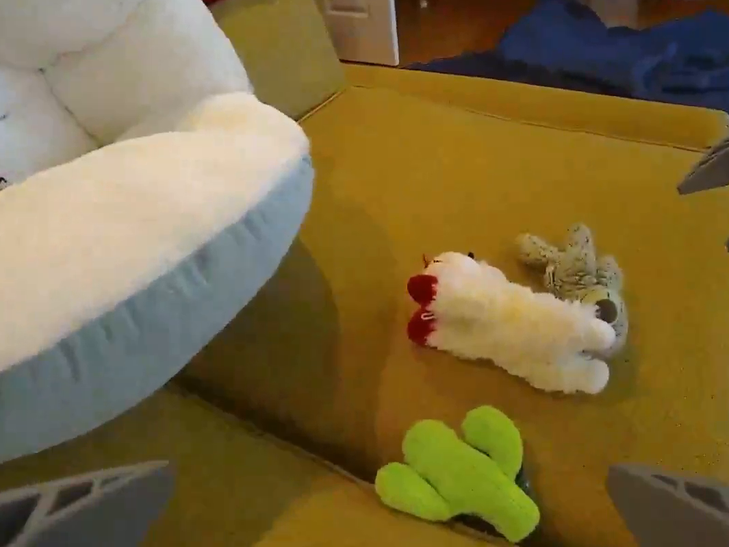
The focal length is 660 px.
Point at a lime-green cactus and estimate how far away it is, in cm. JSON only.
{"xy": [452, 476], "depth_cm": 44.5}
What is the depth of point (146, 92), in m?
0.610
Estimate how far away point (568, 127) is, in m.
0.931
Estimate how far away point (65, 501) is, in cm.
8.9
